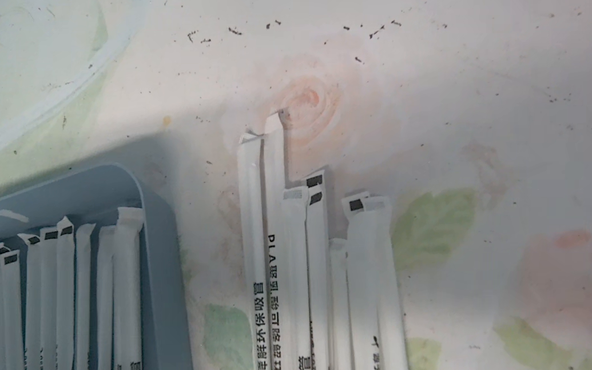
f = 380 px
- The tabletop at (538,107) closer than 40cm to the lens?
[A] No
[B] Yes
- B
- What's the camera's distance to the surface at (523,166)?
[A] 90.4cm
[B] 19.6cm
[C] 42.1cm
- B
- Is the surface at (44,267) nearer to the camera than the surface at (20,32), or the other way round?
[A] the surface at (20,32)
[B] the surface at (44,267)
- B
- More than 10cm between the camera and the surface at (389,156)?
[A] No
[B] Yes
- B
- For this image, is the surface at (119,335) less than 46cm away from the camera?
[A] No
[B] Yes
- B
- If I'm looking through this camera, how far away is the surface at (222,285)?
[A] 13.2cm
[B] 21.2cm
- B
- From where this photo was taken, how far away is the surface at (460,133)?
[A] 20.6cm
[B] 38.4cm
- A
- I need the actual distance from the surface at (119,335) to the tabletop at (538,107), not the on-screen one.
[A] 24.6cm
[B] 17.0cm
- A
